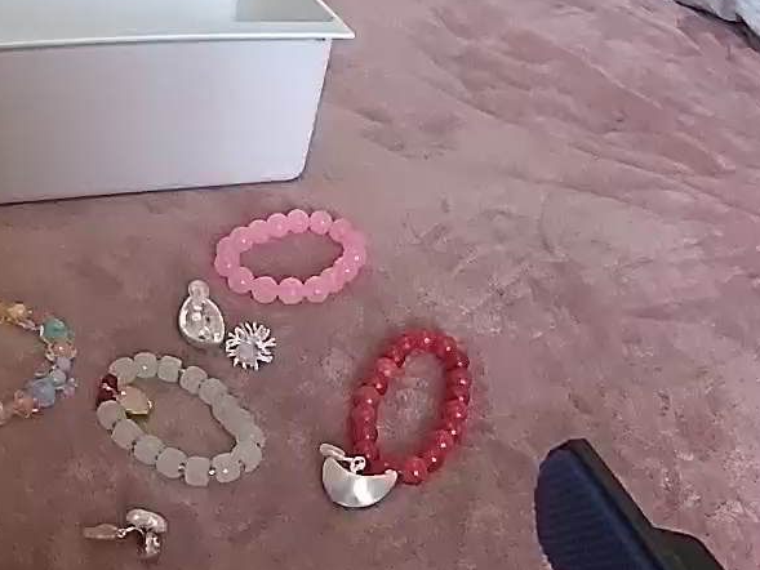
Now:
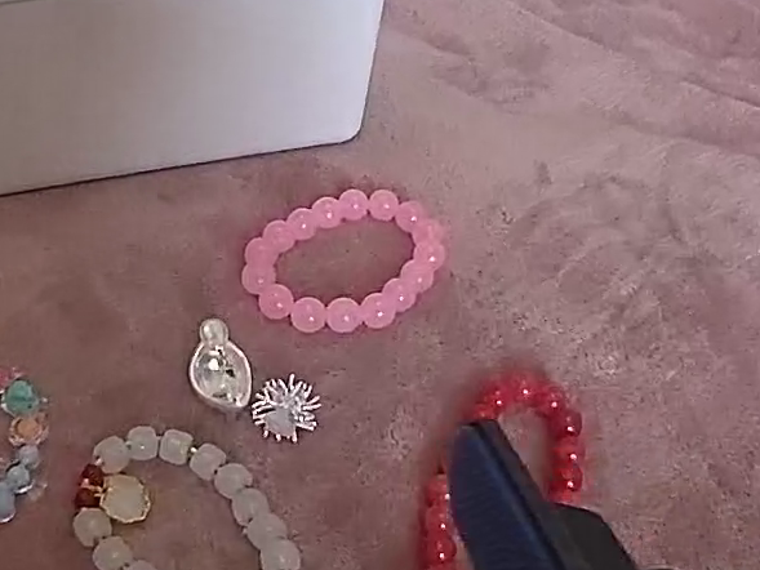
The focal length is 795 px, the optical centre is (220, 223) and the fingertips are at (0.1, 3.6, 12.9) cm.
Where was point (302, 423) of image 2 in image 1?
[262, 356]
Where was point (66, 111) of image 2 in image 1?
[74, 139]
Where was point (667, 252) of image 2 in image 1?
[540, 259]
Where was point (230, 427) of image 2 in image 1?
[209, 357]
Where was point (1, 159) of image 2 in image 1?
[23, 173]
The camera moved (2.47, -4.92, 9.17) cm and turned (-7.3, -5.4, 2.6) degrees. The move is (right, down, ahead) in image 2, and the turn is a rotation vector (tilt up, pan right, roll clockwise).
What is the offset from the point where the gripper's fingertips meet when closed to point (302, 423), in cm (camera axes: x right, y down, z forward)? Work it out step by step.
Same point in image 1: (262, 356)
Lens distortion: small
With the camera's turn undone = (262, 356) rotated by (7.3, 5.4, -2.6) degrees = (340, 251)
Shift in y = 251 - 423 = -172 px
Pixels from centre = 251 - 223 = 28 px
Depth = (focal length · move down - pixels from centre · move ahead) / shift = (795 · (-4.92) - 28 · 9.17) / (-172) = (-3911.4 - 256.76) / (-172) = -4168.16 / (-172) = 24.2 cm
Right of the camera ≈ 2.6 cm
Down from the camera ≈ 6.2 cm
Offset = (right, down, depth) - fingertips = (2.6, 6.2, 24.2) - (0.1, 3.6, 12.9) = (2.5, 2.6, 11.3) cm
Between the fingers? no
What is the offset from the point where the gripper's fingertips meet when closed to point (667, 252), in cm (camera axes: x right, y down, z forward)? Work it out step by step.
Same point in image 1: (540, 259)
Lens distortion: noticeable, but triangulation still works here
With the camera's turn undone = (540, 259) rotated by (7.3, 5.4, -2.6) degrees = (631, 140)
Shift in y = 140 - 252 = -112 px
Pixels from centre = 140 - 223 = -83 px
Depth = (focal length · move down - pixels from centre · move ahead) / shift = (795 · (-4.92) - (-83) · 9.17) / (-112) = (-3911.4 - (-761.11)) / (-112) = -3150.29 / (-112) = 28.1 cm
Right of the camera ≈ 17.9 cm
Down from the camera ≈ 1.1 cm
Offset = (right, down, depth) - fingertips = (17.9, 1.1, 28.1) - (0.1, 3.6, 12.9) = (17.8, -2.5, 15.2) cm
Between the fingers? no
